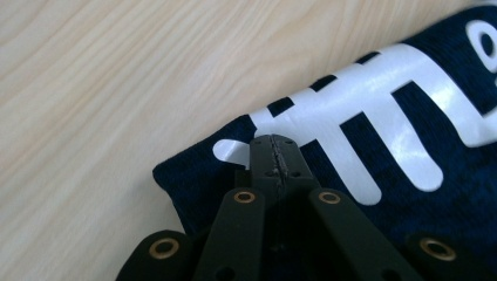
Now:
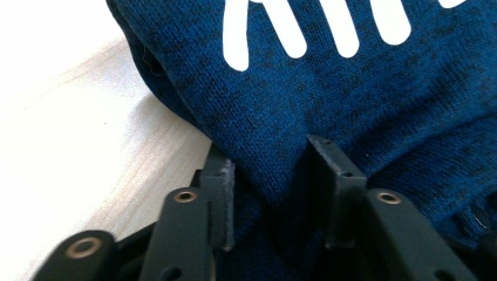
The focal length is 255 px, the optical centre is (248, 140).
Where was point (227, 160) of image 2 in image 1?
on the gripper
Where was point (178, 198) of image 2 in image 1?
on the gripper
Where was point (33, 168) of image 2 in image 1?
out of view
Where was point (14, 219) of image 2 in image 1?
out of view
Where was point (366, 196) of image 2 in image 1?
on the gripper
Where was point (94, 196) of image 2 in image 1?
out of view
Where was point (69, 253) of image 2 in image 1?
on the gripper
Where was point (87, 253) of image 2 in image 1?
on the gripper
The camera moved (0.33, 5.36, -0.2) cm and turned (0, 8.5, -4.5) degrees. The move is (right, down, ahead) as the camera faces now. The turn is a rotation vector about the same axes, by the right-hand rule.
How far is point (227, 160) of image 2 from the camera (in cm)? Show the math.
In image 1: it moves with the camera, so can't triangulate
Estimated depth ≈ 7.9 cm
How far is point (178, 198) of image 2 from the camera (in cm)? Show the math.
In image 1: it moves with the camera, so can't triangulate
Estimated depth ≈ 6.7 cm
